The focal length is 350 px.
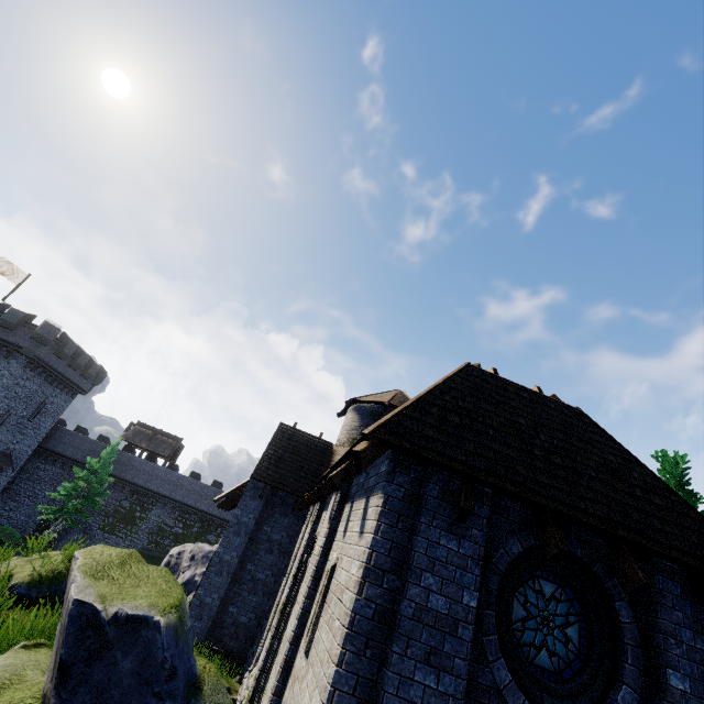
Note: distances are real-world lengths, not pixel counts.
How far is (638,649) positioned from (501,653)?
215cm

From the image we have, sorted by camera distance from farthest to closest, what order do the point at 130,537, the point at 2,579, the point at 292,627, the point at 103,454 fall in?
the point at 130,537 → the point at 103,454 → the point at 2,579 → the point at 292,627

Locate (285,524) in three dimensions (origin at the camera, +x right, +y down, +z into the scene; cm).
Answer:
(-292, 754, 1542)

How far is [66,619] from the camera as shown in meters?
3.97

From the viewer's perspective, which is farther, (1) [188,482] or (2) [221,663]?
(1) [188,482]

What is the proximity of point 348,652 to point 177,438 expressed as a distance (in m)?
46.0

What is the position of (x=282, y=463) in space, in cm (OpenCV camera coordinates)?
(-331, 528, 1666)

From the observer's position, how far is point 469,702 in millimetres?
4414

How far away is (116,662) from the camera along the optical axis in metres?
3.75

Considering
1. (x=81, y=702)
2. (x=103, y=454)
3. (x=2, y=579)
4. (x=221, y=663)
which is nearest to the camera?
(x=81, y=702)

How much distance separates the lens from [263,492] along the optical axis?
1518 cm

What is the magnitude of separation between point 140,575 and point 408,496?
13.3 feet

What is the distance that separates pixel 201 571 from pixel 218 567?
723 centimetres

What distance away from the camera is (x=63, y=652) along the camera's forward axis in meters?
3.79

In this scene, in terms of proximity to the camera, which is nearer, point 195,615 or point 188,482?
point 195,615

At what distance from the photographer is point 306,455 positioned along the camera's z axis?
17562 mm

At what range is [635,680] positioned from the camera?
4.86 m

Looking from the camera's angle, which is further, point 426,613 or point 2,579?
point 2,579

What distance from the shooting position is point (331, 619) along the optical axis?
5.14m

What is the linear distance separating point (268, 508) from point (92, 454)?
1391 inches

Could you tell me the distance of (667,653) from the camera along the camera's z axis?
489 cm

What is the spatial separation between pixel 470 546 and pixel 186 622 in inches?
152

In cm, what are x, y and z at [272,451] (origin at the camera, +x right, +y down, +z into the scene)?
(-386, 482, 1703)
